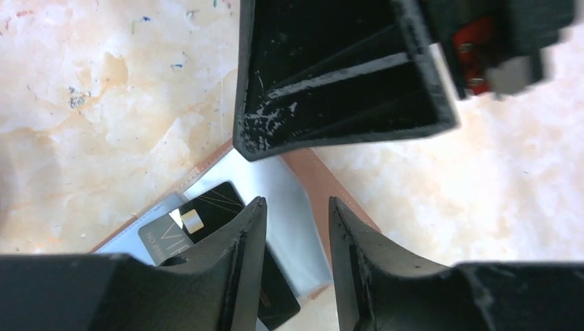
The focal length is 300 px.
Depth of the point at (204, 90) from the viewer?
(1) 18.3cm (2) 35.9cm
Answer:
(1) 18.3cm
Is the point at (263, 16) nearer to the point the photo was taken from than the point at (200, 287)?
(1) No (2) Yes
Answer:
(1) No
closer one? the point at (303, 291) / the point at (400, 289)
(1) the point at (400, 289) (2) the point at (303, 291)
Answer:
(1) the point at (400, 289)
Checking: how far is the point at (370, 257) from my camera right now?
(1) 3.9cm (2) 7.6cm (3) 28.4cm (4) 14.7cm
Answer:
(2) 7.6cm
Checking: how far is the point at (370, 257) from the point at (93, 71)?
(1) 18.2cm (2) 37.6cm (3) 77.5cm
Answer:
(1) 18.2cm
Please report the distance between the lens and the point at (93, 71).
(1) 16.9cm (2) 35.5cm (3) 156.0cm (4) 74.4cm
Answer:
(1) 16.9cm
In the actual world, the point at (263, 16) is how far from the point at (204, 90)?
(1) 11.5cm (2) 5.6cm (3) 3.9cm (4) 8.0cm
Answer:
(1) 11.5cm
